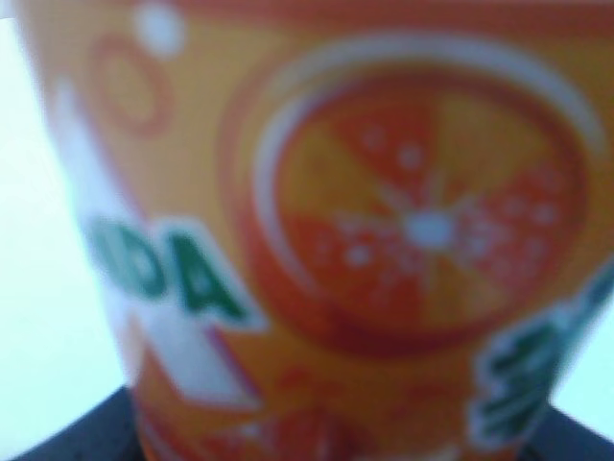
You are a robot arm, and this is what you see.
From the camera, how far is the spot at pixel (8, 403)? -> 17.1 centimetres.
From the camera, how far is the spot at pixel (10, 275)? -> 21.6 centimetres.
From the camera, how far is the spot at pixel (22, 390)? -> 17.5 centimetres.
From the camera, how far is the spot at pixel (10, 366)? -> 18.3 centimetres.
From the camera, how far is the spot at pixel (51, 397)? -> 17.4 centimetres.
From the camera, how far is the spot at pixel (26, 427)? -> 16.4 centimetres.
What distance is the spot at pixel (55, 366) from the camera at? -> 18.2 centimetres.
